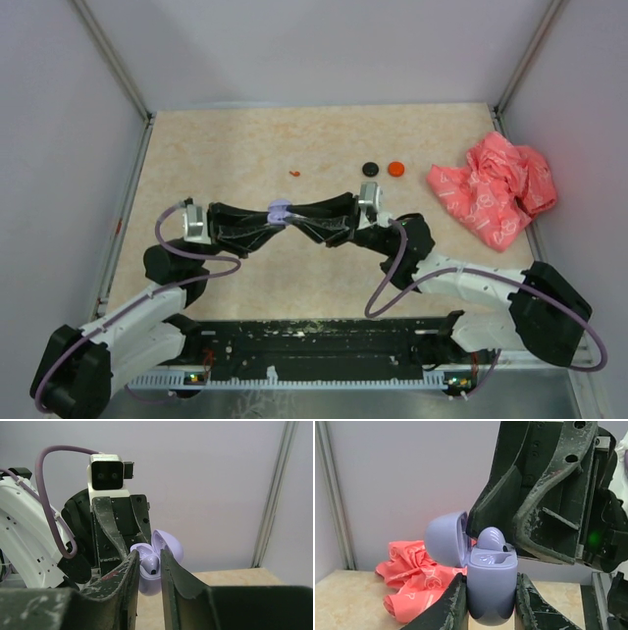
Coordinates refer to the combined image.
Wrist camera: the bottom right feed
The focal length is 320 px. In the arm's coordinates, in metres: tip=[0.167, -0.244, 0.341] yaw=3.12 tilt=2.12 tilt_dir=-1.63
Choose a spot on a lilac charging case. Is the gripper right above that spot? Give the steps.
Lilac charging case: at (490, 582)
Going straight down, the gripper lands at: (492, 581)
Gap right in the picture: about 0.001 m
Gap up in the picture: about -0.028 m
Picture right, in the arm's axes = (cos(yaw), sin(yaw)) = (cos(3.12), sin(3.12)) = (-1.000, 0.022)
Picture up, in the arm's axes = (-sin(yaw), cos(yaw)) = (-0.022, -1.000)
Move = gap right * picture right + gap up * picture up = 0.001 * (-1.000, 0.022) + (-0.028) * (-0.022, -1.000) = (0.000, 0.028) m
New position = tip + move = (0.167, -0.244) + (0.000, 0.028) = (0.167, -0.216) m
Length of the move = sqrt(0.000^2 + 0.028^2) = 0.028 m
Lined up (within 0.02 m)? 0.028 >= 0.02, so no
